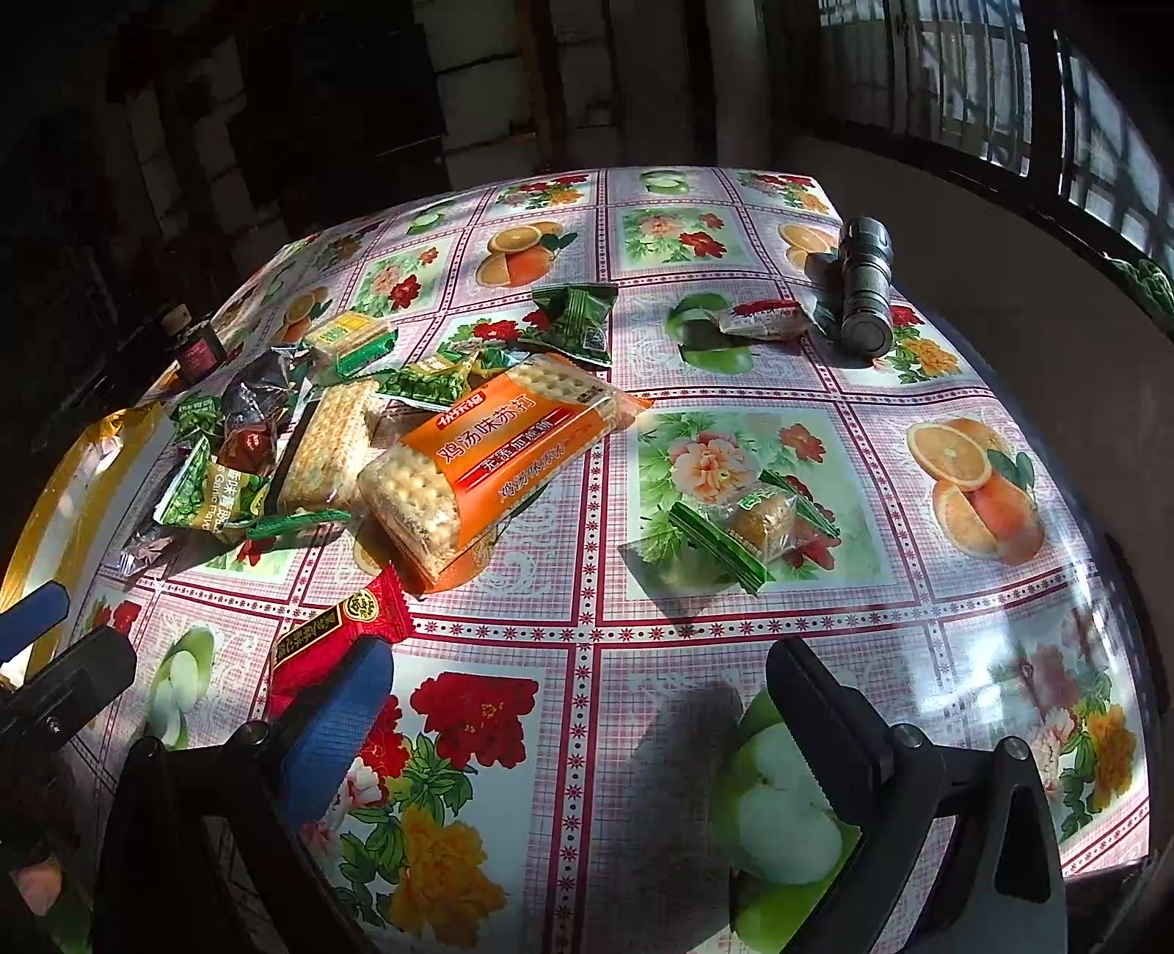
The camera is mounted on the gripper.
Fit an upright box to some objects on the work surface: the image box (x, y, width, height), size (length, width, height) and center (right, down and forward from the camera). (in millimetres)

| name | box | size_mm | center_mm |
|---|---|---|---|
| green clear snack packet | [667, 470, 173, 124] | [48, 39, 26] | [57, 16, 144] |
| orange cracker package | [358, 354, 292, 229] | [116, 58, 21] | [-36, -12, 188] |

